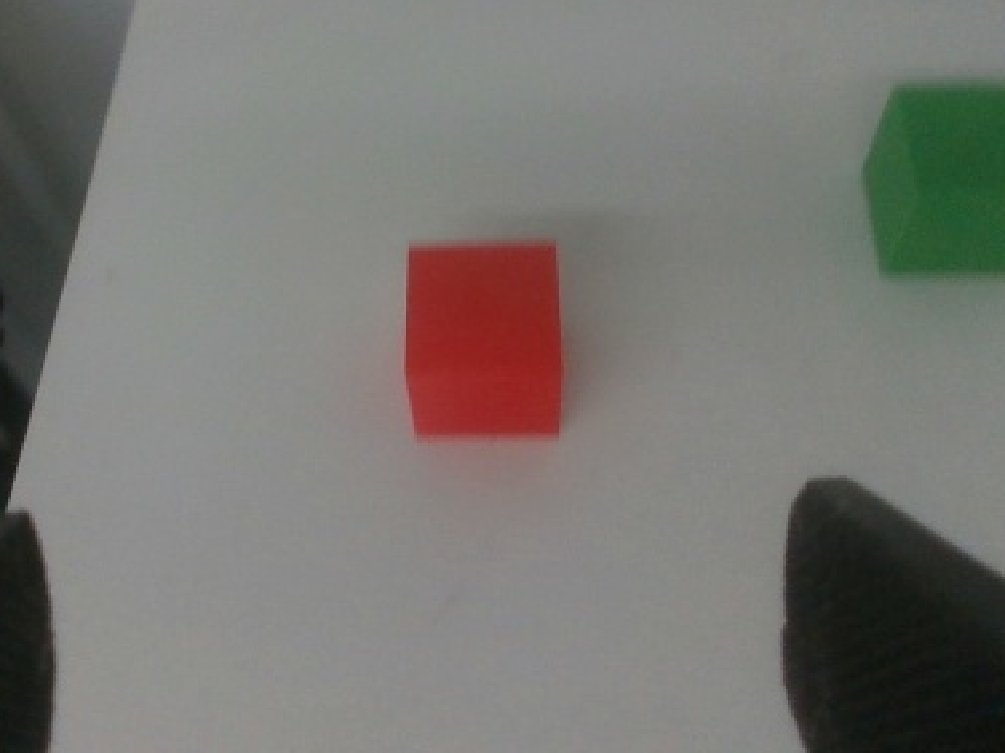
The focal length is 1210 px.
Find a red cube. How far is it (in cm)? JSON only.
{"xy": [482, 367], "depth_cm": 38.2}
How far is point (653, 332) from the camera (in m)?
0.44
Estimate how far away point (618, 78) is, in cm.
51.2
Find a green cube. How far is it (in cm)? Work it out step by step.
Position in the image: (968, 190)
Endpoints: (967, 84), (967, 271)
Span in the image = 271 − 84 = 187 px
Physical span ≈ 6.6 cm
Distance = focal length × physical span / span in the image = 1210 × 6.6 / 187 = 42.7 cm
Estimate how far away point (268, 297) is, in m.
0.47
